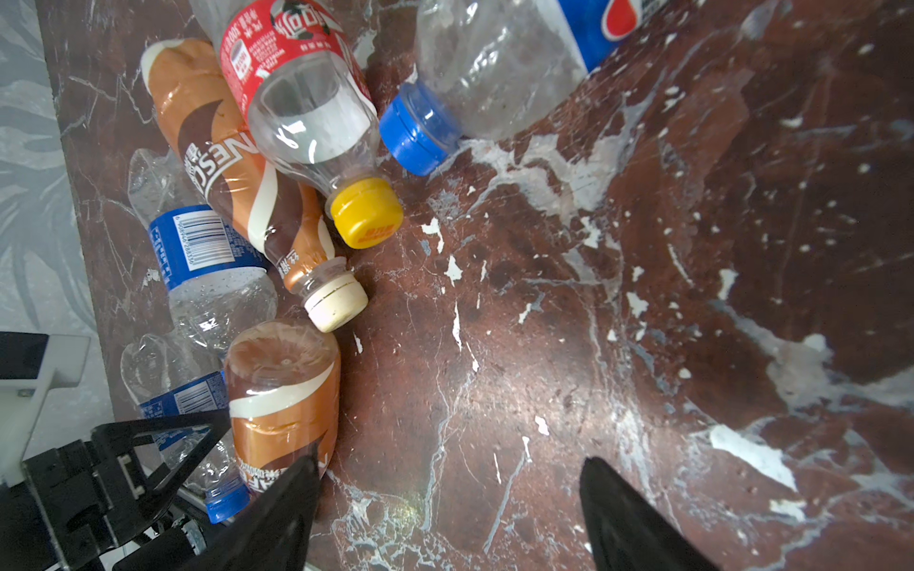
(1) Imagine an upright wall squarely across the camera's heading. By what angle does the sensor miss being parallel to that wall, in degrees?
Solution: Approx. 62 deg.
